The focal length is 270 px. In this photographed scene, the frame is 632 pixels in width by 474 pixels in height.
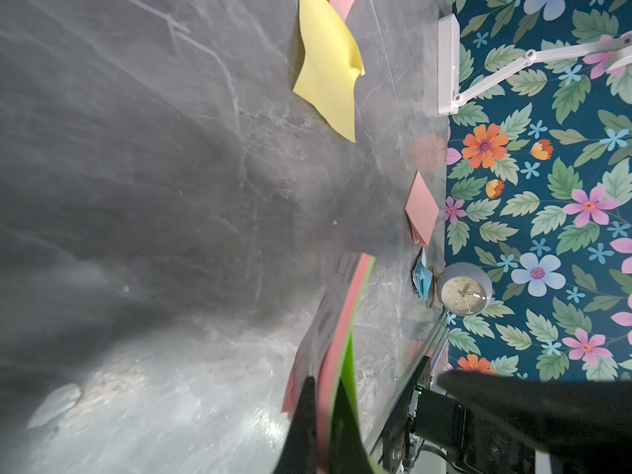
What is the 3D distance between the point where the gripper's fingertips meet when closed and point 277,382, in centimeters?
8.9

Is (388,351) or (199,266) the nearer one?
(199,266)

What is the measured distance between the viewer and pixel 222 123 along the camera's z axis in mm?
132

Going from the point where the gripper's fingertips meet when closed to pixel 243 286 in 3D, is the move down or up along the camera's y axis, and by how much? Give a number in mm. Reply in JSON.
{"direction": "up", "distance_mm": 26}

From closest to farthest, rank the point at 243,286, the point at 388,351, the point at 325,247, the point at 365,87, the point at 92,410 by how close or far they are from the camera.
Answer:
the point at 92,410
the point at 243,286
the point at 325,247
the point at 365,87
the point at 388,351

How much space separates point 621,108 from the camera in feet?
1.445

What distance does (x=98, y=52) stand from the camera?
0.094 metres

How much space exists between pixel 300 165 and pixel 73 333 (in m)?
0.135

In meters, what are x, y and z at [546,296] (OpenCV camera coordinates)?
(0.490, 0.118, 0.536)

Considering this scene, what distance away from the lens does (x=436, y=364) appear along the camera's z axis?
54.3 centimetres

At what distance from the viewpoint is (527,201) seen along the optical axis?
0.536m

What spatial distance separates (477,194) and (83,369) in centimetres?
68.2

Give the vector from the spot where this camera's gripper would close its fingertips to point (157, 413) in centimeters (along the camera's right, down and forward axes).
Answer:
(-7.1, 1.8, 1.9)

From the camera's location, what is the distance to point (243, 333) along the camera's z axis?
0.486ft

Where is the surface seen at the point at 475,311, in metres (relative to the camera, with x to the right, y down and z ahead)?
(0.278, 0.120, 0.445)

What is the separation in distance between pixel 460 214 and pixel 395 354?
0.410m

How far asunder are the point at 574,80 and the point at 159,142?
69.5 centimetres

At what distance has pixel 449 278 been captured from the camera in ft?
1.490

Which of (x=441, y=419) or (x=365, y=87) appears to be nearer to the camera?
(x=365, y=87)

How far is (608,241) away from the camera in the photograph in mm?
469

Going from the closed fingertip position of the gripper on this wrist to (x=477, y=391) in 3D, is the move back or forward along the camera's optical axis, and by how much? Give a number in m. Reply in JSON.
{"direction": "forward", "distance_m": 0.018}

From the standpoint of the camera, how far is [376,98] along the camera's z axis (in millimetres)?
268

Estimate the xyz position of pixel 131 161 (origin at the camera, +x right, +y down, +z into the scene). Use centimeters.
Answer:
(-6.9, -2.7, 10.3)

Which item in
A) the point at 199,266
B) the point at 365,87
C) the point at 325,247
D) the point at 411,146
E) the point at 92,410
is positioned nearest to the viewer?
the point at 92,410

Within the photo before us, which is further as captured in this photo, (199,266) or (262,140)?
(262,140)

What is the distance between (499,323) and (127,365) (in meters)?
0.716

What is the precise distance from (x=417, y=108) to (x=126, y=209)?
39.1 centimetres
